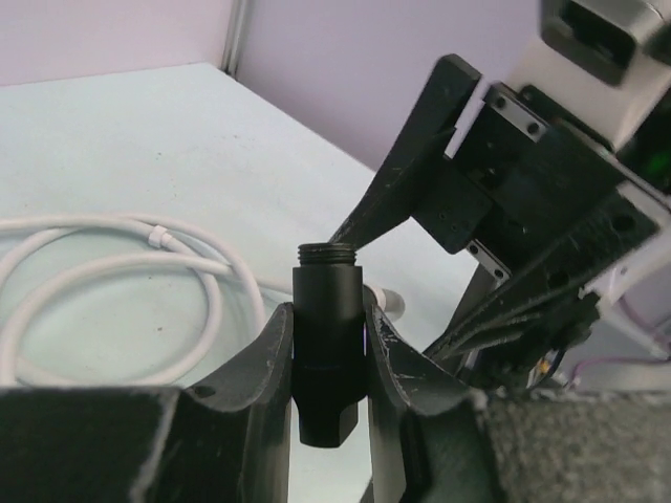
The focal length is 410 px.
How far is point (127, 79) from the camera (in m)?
0.73
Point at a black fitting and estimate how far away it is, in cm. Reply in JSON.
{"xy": [329, 361], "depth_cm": 12.7}
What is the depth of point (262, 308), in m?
0.45
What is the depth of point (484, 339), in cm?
22.1
